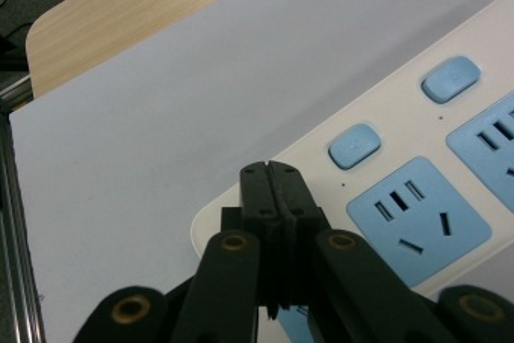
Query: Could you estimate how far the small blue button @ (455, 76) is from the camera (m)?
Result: The depth is 0.118 m.
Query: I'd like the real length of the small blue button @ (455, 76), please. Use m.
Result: Around 0.019 m, longest side.
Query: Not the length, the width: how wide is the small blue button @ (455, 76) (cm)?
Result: It measures about 1.2 cm.
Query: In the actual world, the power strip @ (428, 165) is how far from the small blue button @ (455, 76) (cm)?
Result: Straight line: 3.4 cm.
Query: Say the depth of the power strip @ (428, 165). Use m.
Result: The depth is 0.115 m.
